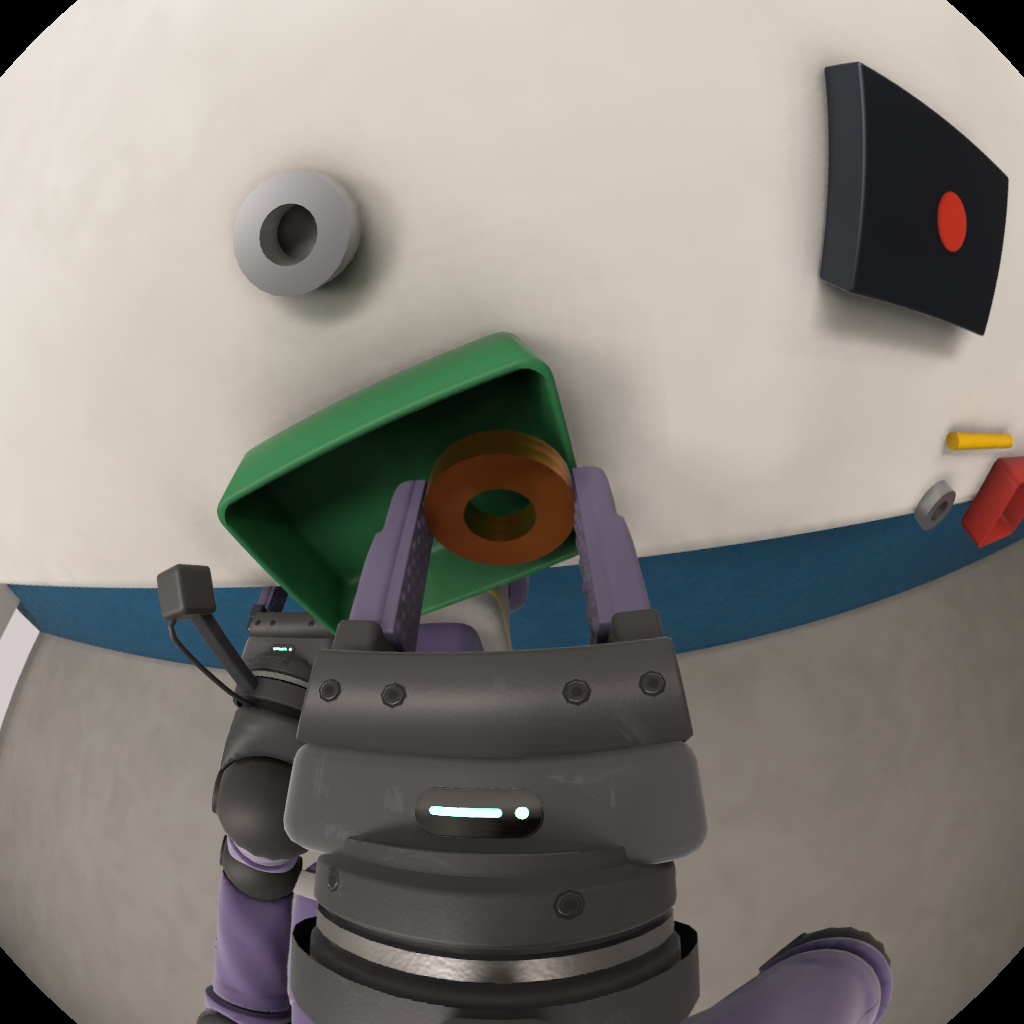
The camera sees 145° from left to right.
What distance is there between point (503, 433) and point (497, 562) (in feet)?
0.15

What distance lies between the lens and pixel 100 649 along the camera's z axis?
2080 millimetres

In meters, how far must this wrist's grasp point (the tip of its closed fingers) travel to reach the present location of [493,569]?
0.04

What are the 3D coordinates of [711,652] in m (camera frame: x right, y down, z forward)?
(1.064, 0.750, 1.892)

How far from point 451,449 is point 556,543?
45mm

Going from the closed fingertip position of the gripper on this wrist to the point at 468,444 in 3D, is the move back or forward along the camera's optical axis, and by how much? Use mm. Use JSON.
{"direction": "back", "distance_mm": 19}

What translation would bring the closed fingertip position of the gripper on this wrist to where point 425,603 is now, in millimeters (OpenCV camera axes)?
(-30, 42, 22)

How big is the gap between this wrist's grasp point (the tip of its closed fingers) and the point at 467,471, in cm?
2.3

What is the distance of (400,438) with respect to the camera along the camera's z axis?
0.14m

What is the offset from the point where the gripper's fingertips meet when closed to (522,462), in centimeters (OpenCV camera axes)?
(0.6, -0.7, -2.3)

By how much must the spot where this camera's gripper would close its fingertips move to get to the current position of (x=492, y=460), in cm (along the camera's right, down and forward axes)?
(-0.2, -0.7, -2.4)

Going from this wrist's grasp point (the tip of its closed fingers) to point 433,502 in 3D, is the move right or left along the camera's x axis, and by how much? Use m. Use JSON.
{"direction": "left", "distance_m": 0.019}

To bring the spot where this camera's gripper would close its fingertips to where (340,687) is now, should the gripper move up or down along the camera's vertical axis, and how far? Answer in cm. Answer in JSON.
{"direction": "down", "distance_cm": 3.8}

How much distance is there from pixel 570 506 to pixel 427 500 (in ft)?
0.14

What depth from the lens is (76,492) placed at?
153 mm

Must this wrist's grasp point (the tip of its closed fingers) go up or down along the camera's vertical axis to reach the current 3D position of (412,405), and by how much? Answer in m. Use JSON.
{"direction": "up", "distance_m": 0.021}

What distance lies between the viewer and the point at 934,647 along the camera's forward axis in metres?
1.49

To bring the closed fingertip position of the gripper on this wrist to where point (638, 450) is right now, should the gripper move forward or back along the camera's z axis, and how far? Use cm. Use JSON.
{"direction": "forward", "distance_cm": 2.9}

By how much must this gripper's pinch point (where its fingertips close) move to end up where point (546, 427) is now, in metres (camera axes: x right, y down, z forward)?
(0.015, -0.022, 0.003)

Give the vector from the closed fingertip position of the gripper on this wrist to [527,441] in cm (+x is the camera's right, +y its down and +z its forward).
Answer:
(0.8, -1.3, -1.8)
